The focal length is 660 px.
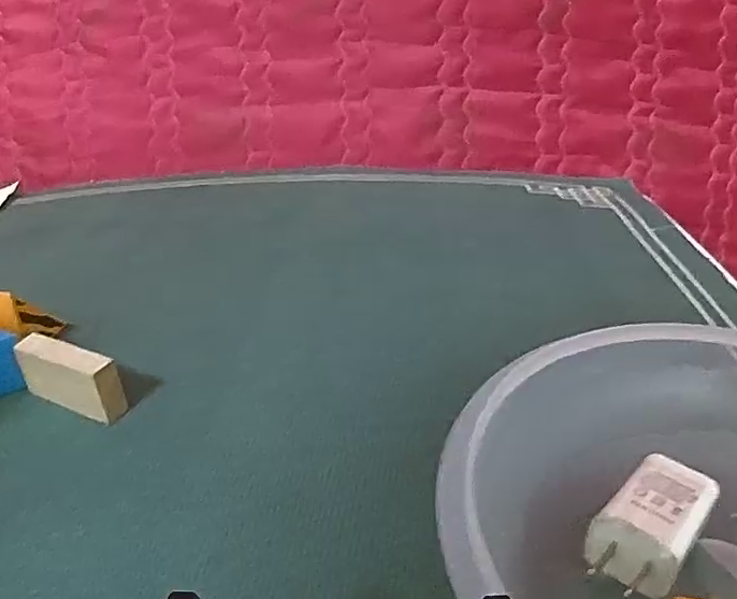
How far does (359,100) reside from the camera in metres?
0.661

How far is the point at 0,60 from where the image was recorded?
0.642 metres

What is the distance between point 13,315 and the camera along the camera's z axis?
1.010ft

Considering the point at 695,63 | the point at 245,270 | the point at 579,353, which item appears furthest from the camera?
the point at 695,63

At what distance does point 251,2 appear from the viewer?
625mm

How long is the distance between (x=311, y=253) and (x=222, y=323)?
0.106m

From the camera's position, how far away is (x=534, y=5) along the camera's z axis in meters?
0.614

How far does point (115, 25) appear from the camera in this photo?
63.2 cm

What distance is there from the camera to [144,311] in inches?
14.53

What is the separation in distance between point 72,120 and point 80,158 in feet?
0.145

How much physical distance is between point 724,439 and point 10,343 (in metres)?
0.323

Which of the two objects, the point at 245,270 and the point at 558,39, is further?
the point at 558,39

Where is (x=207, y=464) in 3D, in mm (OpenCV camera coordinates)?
(-61, 61, 241)

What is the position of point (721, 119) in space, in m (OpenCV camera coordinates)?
(0.379, -0.213, 0.638)

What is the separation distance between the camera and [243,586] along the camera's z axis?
186mm

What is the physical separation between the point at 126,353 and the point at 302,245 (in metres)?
0.163

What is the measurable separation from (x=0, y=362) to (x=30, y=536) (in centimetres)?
11.2

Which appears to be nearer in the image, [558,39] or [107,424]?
[107,424]

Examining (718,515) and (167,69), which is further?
(167,69)

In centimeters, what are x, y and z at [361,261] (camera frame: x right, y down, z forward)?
(-0.4, -2.4, 42.6)

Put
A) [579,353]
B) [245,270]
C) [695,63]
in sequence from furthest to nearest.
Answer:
[695,63]
[245,270]
[579,353]

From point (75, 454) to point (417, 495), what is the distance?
0.457ft

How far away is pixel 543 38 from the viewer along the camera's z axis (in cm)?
62.7
